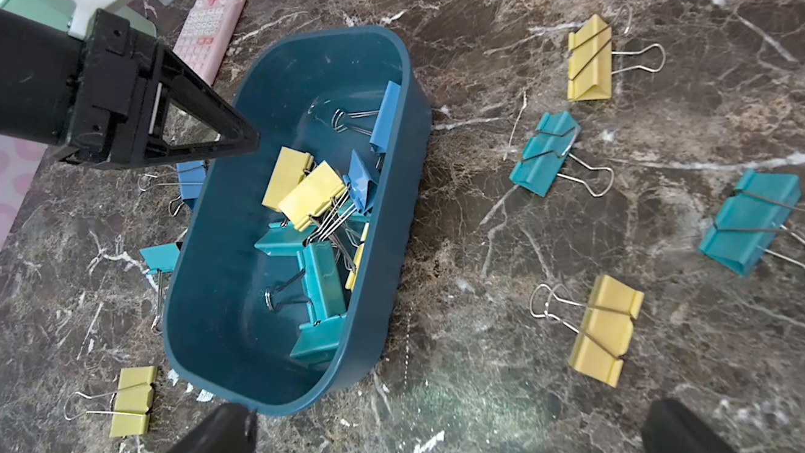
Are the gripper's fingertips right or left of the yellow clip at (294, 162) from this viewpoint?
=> Right
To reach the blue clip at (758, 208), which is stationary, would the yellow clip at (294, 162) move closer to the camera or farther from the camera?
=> Closer
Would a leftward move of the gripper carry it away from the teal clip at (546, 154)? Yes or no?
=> Yes
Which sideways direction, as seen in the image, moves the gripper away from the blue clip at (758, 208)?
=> Left
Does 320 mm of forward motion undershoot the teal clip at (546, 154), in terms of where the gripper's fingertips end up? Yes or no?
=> No
